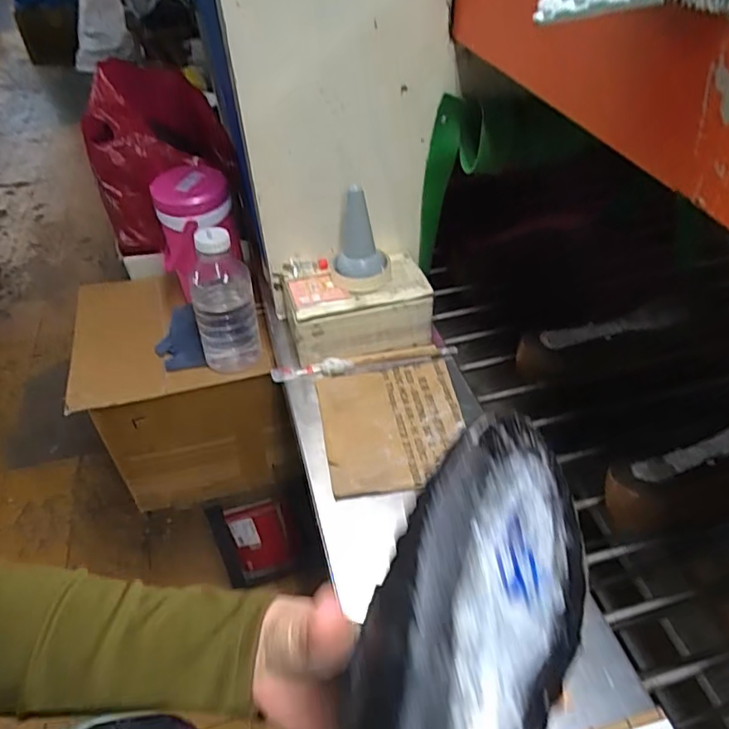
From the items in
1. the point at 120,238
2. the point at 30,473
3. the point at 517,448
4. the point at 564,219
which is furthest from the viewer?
the point at 30,473

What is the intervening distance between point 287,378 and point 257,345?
0.547 feet

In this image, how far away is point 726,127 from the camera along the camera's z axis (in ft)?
1.111

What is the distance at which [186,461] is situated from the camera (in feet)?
3.357

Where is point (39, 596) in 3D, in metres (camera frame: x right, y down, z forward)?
(-0.185, 0.132, 0.326)

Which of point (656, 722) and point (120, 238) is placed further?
point (120, 238)

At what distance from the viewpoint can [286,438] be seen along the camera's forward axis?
3.571ft

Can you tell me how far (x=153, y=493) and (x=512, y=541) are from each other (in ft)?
3.178

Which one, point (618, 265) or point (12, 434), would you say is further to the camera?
point (12, 434)

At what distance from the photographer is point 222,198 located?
89.3cm

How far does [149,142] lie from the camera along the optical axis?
1013 millimetres

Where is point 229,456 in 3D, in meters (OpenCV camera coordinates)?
(-0.242, 0.163, 1.022)

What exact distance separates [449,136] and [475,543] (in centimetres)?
66.0

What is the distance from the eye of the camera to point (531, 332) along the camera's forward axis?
84.6cm

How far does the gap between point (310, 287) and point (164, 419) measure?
350mm

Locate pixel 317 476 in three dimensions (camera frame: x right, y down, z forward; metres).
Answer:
(-0.055, 0.131, 0.668)

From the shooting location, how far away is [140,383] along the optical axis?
0.924 metres

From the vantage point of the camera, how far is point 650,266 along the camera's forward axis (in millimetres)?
1140

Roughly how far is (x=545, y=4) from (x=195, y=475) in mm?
922

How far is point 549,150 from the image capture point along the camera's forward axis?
0.778 metres

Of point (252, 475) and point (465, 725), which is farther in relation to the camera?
point (252, 475)

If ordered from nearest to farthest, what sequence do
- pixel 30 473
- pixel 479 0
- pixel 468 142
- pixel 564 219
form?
pixel 479 0
pixel 468 142
pixel 564 219
pixel 30 473

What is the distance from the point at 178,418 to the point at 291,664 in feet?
2.366
